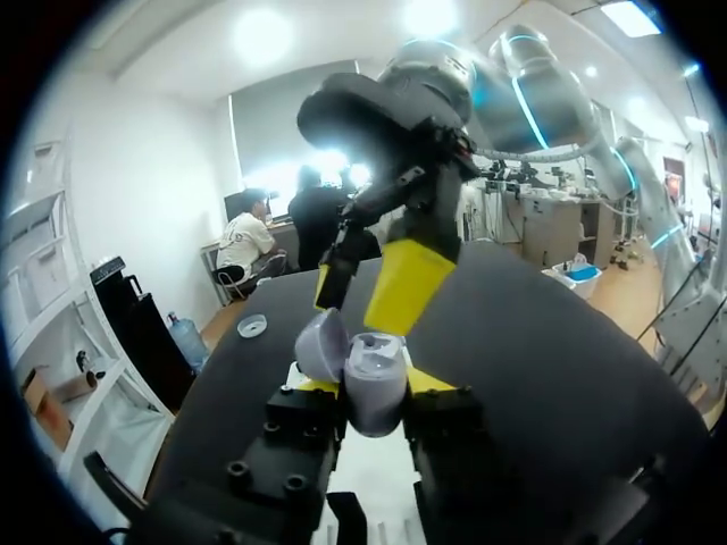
Prompt: In terms of distance from the camera, does the point at [494, 394] exceed the case located at [373, 385]?
Response: Yes.

Prompt: Less than 1000 mm between the lens and the point at [474, 246]?
Response: Yes.

Prompt: Please determine how far apart the point at [280, 95] and the case located at [373, 385] are. [millimeters] A rough figure will do.
Response: 3014

Prompt: Work out how far the point at [474, 246] is from the point at [520, 175]. [millimeters] A rough figure will do.
Response: 1553

